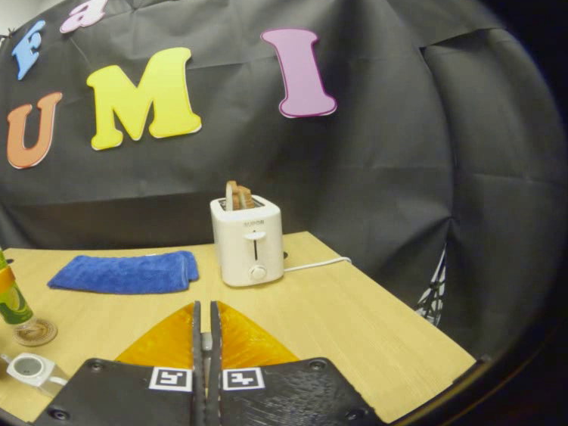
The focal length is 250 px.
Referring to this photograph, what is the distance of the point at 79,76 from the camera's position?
0.476 metres

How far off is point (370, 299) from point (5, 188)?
1157mm

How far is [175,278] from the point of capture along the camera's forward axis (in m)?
0.433

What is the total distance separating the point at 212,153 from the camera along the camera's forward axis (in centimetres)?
56.6

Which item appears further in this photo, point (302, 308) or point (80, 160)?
point (80, 160)

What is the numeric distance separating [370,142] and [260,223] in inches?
15.32

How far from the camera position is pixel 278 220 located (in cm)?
42.2

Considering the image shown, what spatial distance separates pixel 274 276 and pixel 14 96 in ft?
3.868

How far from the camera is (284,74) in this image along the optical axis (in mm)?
517

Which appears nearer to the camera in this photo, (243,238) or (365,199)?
(243,238)

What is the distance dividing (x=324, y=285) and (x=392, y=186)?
0.361 metres

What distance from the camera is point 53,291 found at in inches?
12.95

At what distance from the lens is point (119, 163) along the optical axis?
54.7cm

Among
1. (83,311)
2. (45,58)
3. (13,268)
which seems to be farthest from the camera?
(45,58)

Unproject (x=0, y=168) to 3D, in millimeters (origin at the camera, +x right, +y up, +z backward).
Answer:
(-1013, 206, -446)

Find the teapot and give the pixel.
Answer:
(30,368)

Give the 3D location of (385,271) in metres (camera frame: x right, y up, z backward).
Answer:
(0.311, -0.184, -0.677)

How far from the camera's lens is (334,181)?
622 millimetres
